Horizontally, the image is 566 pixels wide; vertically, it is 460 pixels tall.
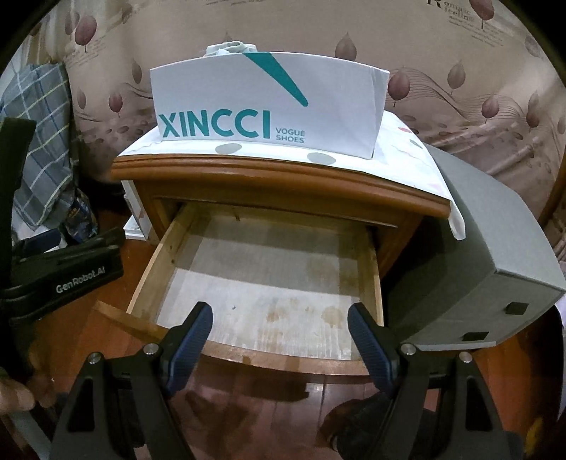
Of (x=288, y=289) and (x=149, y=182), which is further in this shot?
(x=288, y=289)

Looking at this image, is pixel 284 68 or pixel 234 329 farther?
pixel 234 329

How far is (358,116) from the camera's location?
19.6 cm

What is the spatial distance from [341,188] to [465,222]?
0.771ft

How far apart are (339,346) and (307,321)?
0.066 meters

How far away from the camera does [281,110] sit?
0.209 meters

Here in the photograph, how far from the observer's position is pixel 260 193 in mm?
271

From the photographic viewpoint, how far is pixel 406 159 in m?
0.249

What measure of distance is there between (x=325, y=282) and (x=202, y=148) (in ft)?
0.967

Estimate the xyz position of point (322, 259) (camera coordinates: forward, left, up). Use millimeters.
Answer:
(411, -82, -30)

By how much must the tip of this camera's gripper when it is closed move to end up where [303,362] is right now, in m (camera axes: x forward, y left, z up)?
(0.053, -0.022, -0.075)

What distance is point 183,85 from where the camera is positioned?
0.195 metres

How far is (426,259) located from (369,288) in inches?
6.55

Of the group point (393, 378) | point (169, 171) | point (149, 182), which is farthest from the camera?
point (149, 182)

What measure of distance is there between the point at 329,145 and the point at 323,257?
0.234 metres

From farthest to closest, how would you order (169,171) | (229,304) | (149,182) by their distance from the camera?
(229,304), (149,182), (169,171)

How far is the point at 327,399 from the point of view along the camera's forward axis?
1.480 ft

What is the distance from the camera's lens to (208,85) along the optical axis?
19.3cm

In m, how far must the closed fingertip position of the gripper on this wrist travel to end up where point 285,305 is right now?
0.231

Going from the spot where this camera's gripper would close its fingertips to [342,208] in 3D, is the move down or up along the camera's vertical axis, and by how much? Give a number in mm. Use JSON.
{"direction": "up", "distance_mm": 83}

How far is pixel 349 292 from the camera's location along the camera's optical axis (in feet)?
1.200

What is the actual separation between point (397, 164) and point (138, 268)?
825mm

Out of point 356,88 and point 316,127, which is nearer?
point 356,88

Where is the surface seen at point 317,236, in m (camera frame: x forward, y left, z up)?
(0.449, -0.080, 0.016)

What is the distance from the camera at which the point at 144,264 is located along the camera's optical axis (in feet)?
2.266

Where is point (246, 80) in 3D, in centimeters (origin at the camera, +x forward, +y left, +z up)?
(18.5, 3.5, 17.7)

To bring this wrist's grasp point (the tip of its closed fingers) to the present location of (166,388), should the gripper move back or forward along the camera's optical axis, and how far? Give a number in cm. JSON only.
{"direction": "back", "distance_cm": 7.0}
